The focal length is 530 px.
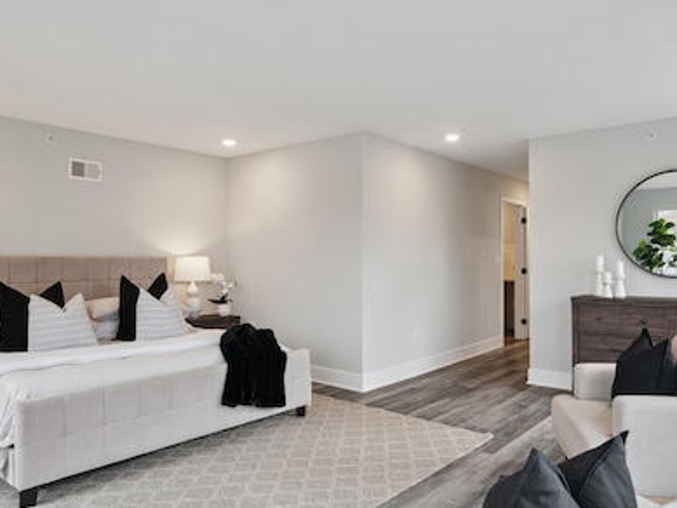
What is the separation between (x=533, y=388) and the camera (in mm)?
4905

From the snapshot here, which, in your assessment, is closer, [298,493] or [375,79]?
[298,493]

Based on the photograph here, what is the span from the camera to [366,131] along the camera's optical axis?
4936mm

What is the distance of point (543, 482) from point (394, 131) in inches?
169

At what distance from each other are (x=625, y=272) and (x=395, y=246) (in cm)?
211

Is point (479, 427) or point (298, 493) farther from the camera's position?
point (479, 427)

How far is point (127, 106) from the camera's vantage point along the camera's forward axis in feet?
14.3

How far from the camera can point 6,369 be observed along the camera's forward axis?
3086 millimetres

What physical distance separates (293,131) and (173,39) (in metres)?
2.06

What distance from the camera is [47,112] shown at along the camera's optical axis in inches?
179

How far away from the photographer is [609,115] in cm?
433

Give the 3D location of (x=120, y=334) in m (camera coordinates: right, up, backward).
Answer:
(-1.74, -0.65, -4.41)

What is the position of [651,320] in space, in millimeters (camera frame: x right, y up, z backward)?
(2486, -531, -4059)

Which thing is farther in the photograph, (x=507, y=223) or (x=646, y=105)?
(x=507, y=223)

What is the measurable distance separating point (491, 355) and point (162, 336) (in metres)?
3.99

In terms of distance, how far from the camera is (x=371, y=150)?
5018 mm

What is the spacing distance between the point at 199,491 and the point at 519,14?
2941 millimetres

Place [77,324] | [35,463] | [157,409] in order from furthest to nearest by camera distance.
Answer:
[77,324] → [157,409] → [35,463]

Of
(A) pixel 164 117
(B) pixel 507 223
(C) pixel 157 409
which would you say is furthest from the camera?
(B) pixel 507 223

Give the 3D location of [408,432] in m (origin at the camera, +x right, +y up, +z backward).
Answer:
(0.50, -1.26, -3.72)

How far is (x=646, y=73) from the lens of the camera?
3351mm

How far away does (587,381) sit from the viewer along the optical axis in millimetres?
3080

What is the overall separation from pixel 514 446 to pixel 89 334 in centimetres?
306
